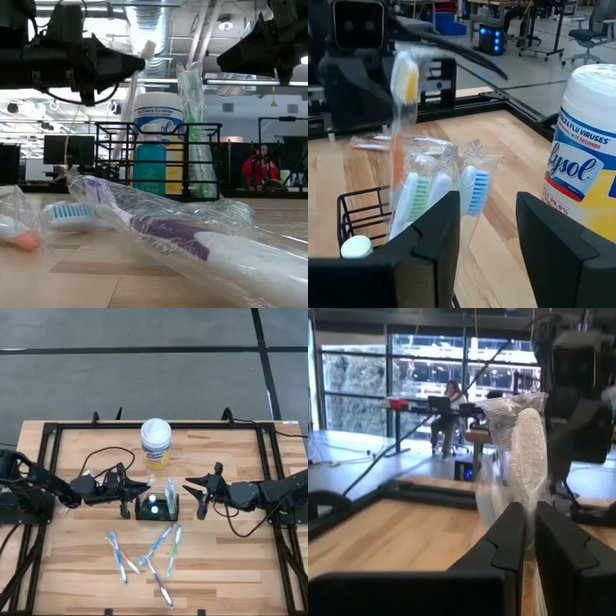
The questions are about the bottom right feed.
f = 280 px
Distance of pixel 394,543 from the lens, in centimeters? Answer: Roughly 46.9 centimeters from the viewpoint.
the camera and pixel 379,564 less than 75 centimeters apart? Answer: yes
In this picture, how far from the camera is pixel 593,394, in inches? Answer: That's 9.8 inches.
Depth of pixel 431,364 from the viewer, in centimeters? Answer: I'd estimate 446.2 centimeters.
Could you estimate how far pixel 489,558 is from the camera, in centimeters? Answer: The camera is 6.2 centimeters from pixel 489,558.
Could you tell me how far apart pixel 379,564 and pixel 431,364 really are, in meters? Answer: Just about 4.390 meters.
